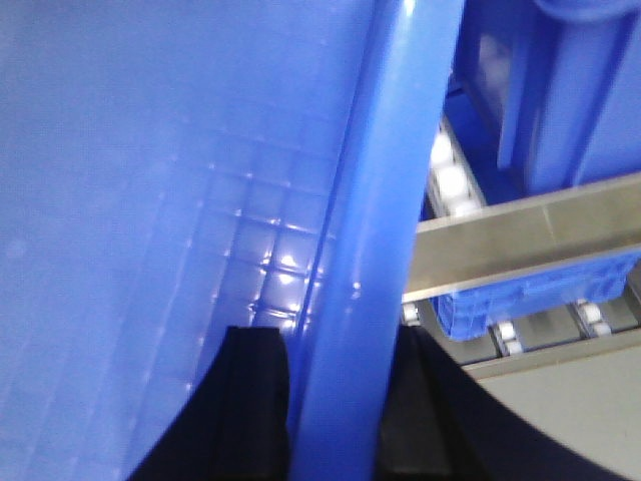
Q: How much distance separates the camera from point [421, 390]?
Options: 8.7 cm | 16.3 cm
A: 8.7 cm
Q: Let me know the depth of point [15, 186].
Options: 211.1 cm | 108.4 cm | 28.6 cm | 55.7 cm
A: 28.6 cm
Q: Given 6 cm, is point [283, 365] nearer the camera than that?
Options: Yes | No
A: No
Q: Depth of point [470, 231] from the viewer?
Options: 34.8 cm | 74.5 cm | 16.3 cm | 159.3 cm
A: 34.8 cm
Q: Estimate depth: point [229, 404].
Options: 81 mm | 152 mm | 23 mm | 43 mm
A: 81 mm
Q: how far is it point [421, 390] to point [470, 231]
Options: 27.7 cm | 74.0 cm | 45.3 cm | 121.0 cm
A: 27.7 cm
